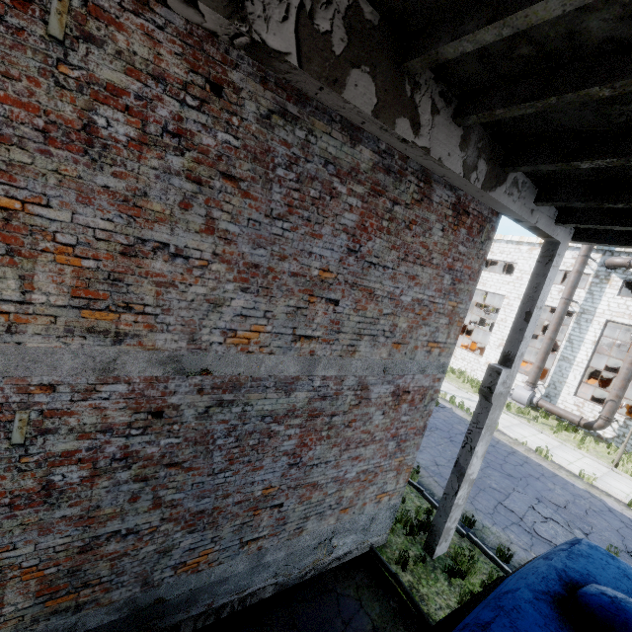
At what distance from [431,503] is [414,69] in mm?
10341

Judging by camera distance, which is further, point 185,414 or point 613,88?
point 185,414

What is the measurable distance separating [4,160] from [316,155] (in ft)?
9.37

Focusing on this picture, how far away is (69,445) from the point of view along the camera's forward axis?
3270 mm

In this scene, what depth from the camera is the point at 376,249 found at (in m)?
4.73

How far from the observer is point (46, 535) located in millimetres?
3408

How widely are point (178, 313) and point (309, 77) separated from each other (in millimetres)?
2619

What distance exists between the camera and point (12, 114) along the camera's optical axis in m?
2.39

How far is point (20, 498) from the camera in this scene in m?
3.17

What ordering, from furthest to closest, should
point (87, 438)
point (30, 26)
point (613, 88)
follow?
point (87, 438), point (613, 88), point (30, 26)

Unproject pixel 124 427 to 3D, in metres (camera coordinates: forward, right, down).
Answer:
(3.51, -2.12, 1.24)

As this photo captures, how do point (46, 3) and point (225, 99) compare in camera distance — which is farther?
point (225, 99)

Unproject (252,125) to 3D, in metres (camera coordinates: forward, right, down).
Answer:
(3.31, -0.67, -1.99)

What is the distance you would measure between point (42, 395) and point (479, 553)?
32.5 feet

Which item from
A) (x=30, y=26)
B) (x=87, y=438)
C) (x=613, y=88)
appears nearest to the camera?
(x=30, y=26)

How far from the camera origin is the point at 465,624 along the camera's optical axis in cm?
267

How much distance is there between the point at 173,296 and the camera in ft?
11.1

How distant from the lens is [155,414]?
366cm

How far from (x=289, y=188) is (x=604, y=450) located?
2278 centimetres

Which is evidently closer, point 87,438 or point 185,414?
point 87,438

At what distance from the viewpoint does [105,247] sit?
294 centimetres

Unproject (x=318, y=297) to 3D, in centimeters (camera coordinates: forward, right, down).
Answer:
(441, 3, -26)

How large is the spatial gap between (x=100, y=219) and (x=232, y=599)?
614 cm
